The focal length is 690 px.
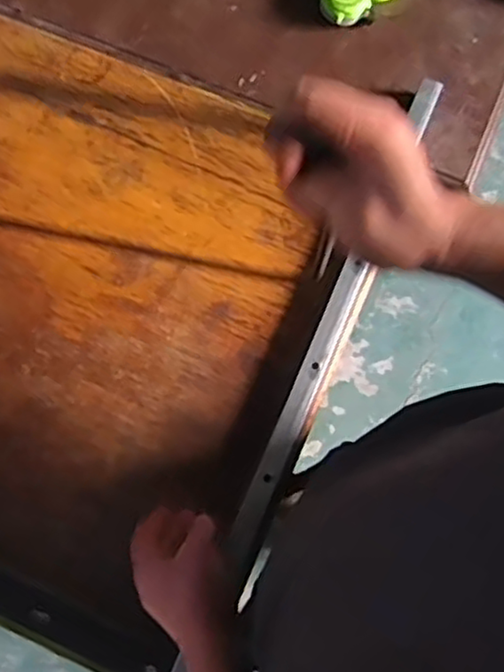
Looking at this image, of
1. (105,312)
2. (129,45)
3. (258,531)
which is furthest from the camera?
(129,45)

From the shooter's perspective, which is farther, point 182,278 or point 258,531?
point 182,278

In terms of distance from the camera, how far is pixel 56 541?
0.715 meters

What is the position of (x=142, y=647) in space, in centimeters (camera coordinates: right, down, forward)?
(-11.0, 31.2, 68.0)

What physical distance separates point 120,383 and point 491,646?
0.505m

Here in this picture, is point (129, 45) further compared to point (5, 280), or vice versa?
point (129, 45)

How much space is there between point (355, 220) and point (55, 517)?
0.486 m

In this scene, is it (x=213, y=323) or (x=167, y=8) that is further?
(x=167, y=8)

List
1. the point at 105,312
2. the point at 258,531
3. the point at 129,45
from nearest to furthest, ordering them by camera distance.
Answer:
the point at 258,531 < the point at 105,312 < the point at 129,45

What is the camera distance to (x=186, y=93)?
848mm

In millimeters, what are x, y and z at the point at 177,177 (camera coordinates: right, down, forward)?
(-90, -188, 818)

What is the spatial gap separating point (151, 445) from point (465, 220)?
432 mm

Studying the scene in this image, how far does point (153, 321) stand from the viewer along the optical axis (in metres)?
0.777

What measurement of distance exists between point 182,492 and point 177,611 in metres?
0.183

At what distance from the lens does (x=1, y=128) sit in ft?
2.720

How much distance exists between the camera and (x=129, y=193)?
2.666 ft

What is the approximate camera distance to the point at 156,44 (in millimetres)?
869

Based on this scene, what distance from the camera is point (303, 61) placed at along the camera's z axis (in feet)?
2.857

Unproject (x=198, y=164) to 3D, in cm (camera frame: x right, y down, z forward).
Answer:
(-6.5, -20.4, 82.7)

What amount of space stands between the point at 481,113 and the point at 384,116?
0.496 meters

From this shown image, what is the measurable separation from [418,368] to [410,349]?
4.6 centimetres

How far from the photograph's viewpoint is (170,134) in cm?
83.8

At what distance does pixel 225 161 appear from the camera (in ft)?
2.730
